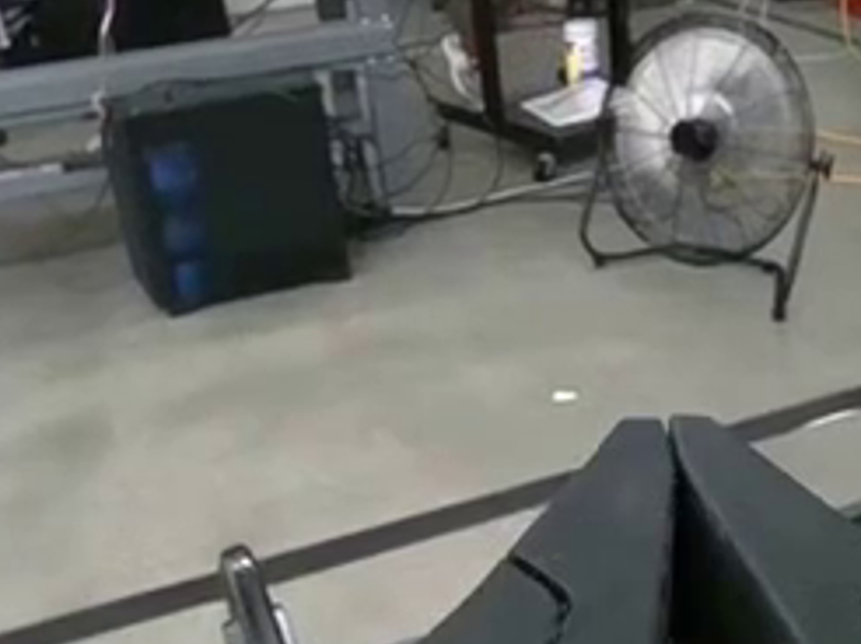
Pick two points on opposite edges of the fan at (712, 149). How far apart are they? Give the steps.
Physical size: about 51.7 cm
Opposite edges: (680, 262), (750, 23)
Size in pixels = sqrt((750 - 680)^2 + (262 - 23)^2) = 249 px
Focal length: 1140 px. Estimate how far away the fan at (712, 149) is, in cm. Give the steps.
Distance from the camera = focal length * physical size / size in pixels = 1140 * 51.7 / 249 = 236.7 cm
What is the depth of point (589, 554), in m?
0.075
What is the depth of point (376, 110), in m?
2.947
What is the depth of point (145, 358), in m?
2.368
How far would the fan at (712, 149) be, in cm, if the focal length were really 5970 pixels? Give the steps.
Distance from the camera = focal length * physical size / size in pixels = 5970 * 51.7 / 249 = 1239.6 cm
